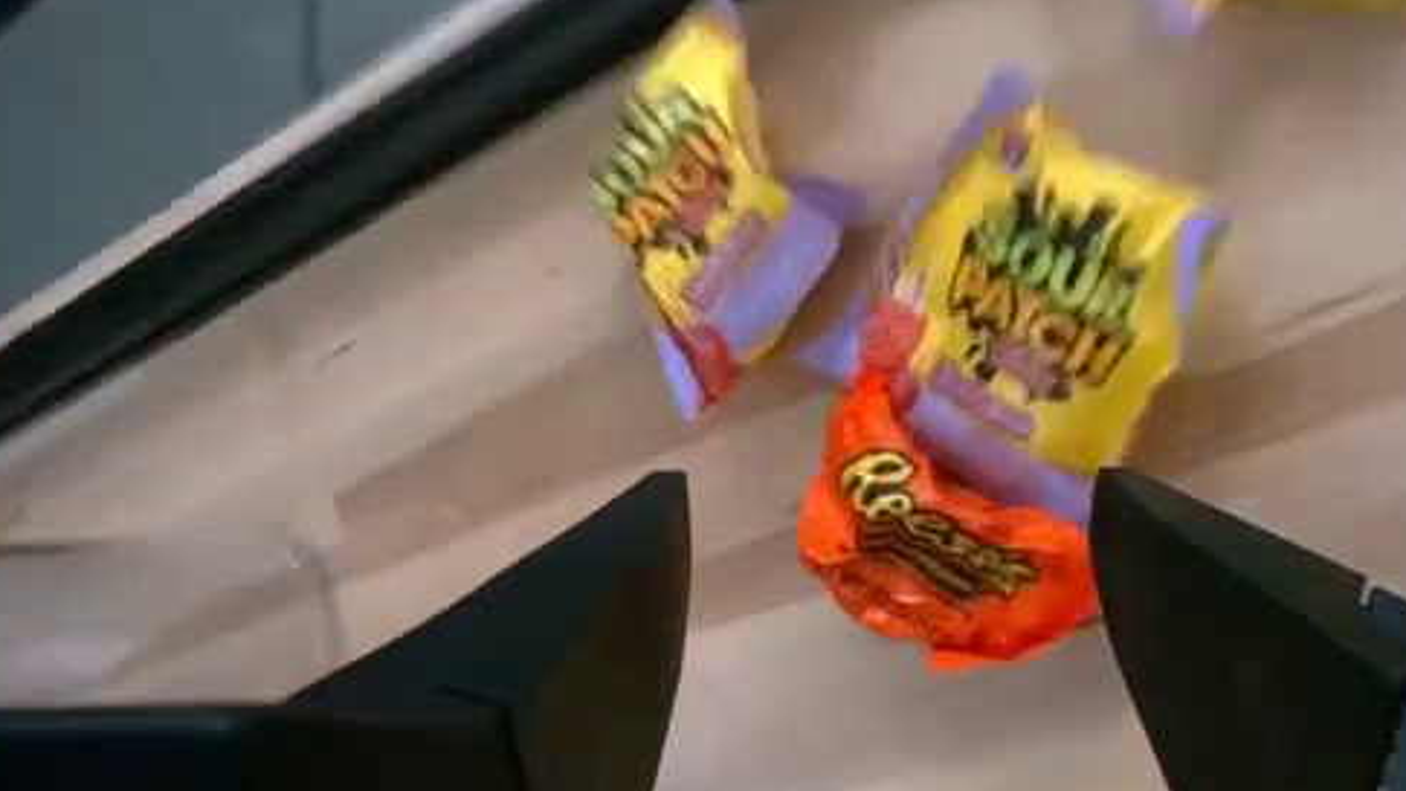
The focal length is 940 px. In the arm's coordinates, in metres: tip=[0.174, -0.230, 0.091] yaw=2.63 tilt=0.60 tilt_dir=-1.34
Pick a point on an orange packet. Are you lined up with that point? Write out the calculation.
Orange packet: at (929, 537)
Going straight down, the gripper lands at: (1046, 467)
Gap right in the image ~ -0.022 m
Gap up in the image ~ -0.014 m
Image right, in the arm's axes = (cos(yaw), sin(yaw)) = (cos(2.63), sin(2.63)) = (-0.872, 0.490)
Image up, in the arm's axes = (-sin(yaw), cos(yaw)) = (-0.490, -0.872)
Move = gap right * image right + gap up * image up = -0.022 * (-0.872, 0.490) + (-0.014) * (-0.490, -0.872) = (0.026, 0.001) m
Target = tip + move = (0.174, -0.230) + (0.026, 0.001) = (0.200, -0.229) m
Length of the move = sqrt(0.026**2 + 0.001**2) = 0.026 m
Lined up (within 0.02 m)? 0.026 >= 0.02, so no
